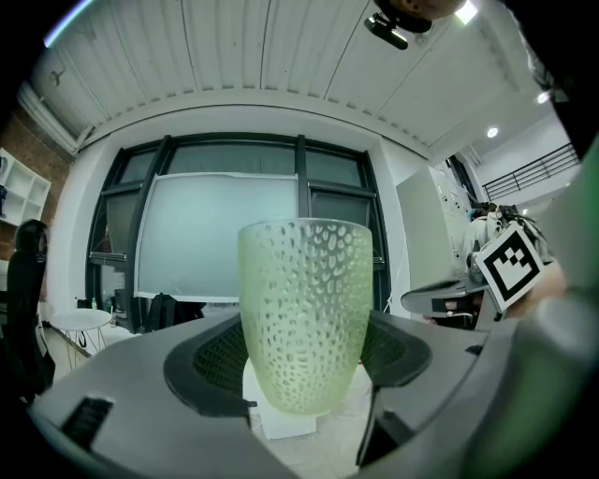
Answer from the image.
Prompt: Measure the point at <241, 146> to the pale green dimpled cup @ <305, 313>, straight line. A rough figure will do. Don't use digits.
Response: One hundred ninety-three centimetres

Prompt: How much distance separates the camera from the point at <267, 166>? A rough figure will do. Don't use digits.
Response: One hundred forty-five centimetres

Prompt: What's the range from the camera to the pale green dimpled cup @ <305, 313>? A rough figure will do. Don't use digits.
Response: Seven centimetres

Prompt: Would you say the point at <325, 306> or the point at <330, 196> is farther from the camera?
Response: The point at <330, 196>

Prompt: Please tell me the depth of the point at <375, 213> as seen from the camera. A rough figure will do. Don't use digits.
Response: One hundred fifty centimetres

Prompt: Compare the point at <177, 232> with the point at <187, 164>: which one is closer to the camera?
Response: The point at <177, 232>

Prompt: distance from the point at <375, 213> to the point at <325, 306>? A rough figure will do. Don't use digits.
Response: One hundred seventy centimetres

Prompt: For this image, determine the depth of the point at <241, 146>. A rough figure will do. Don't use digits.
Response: One hundred forty-three centimetres

